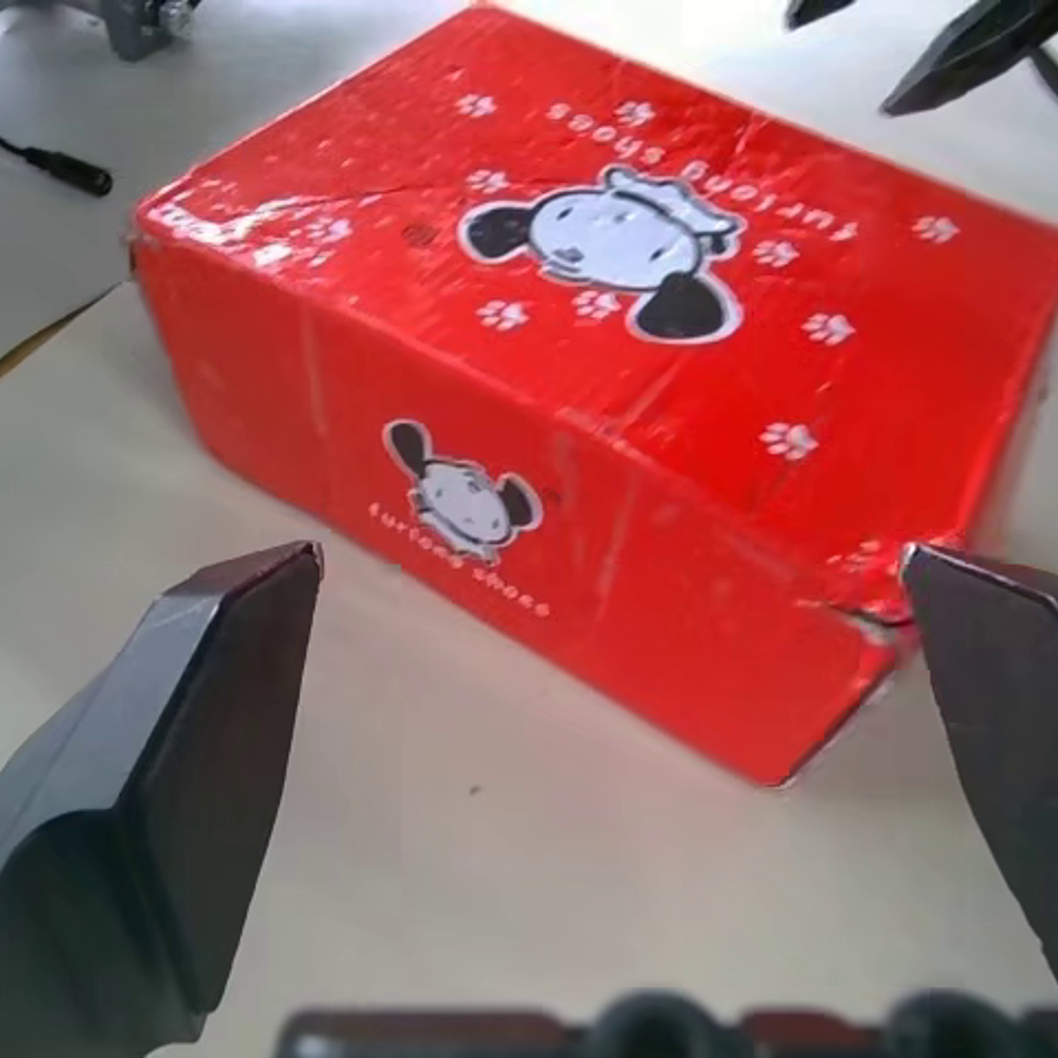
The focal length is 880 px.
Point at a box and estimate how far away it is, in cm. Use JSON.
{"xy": [622, 353], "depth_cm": 18.9}
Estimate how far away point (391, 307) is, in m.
0.191
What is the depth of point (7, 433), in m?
0.247
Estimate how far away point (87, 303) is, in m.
0.277
